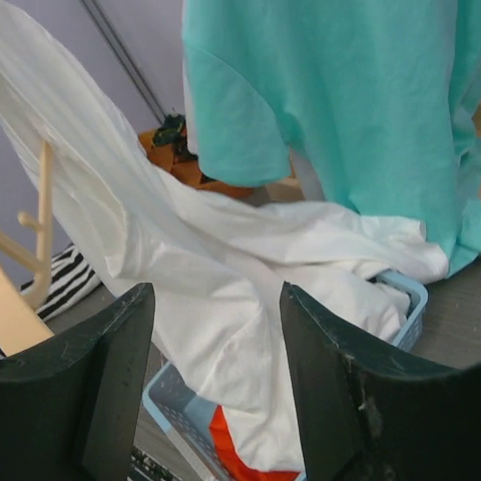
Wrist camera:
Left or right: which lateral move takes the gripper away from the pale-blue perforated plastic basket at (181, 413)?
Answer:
Right.
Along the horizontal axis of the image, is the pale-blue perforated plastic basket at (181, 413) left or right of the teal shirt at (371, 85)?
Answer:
Left.
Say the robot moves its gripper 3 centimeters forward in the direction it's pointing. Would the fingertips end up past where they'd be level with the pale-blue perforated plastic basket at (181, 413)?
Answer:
No.
